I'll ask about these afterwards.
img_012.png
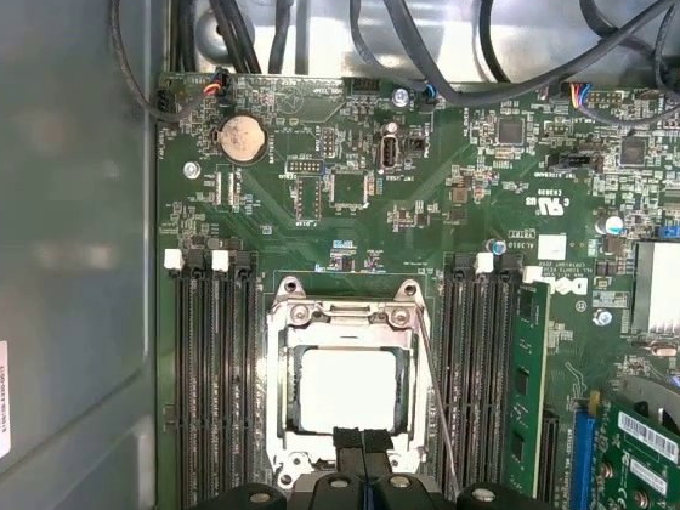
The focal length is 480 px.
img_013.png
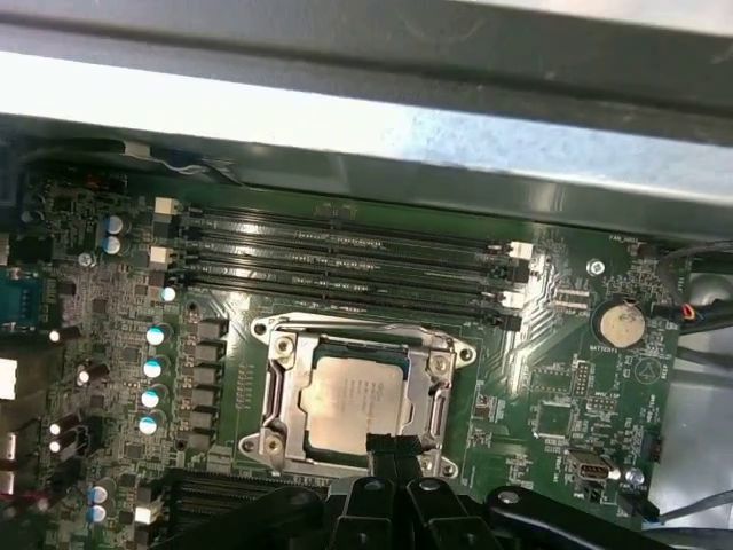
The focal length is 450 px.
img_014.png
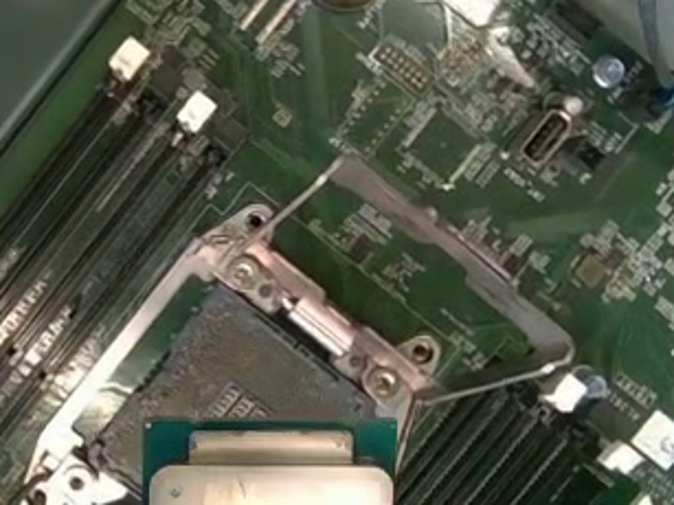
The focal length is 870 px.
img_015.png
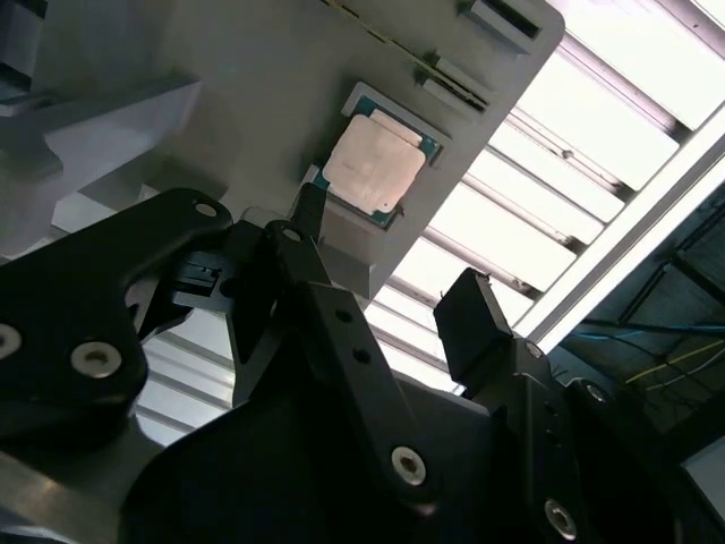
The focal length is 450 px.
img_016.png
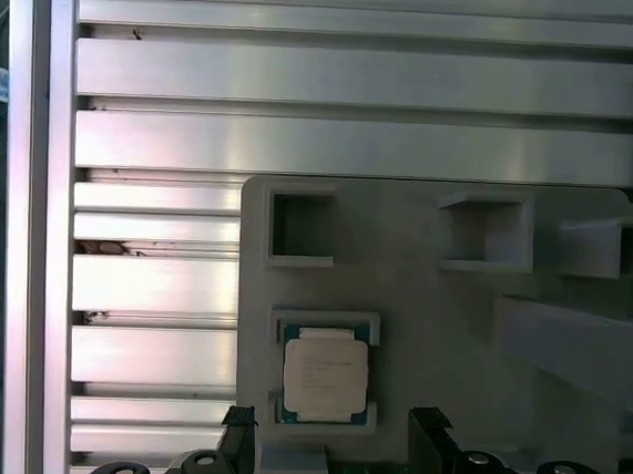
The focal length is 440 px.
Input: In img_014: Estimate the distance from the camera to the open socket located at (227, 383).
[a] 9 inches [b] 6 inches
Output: [a]
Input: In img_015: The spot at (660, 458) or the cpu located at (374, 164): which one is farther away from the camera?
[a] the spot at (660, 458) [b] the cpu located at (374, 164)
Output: [b]
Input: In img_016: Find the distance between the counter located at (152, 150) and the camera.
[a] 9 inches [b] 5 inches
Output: [a]
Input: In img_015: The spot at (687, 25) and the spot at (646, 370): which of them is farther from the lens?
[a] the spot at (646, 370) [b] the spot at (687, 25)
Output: [a]
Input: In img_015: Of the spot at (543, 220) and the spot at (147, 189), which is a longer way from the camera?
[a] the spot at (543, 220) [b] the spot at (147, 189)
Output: [a]
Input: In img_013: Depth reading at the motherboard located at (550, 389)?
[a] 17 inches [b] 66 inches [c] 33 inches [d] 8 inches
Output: [d]
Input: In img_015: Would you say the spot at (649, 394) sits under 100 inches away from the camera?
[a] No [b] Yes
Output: [b]
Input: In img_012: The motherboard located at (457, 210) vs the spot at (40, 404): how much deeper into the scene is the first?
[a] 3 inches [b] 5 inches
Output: [a]
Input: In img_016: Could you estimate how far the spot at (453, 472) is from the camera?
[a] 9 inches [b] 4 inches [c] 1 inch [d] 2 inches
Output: [b]
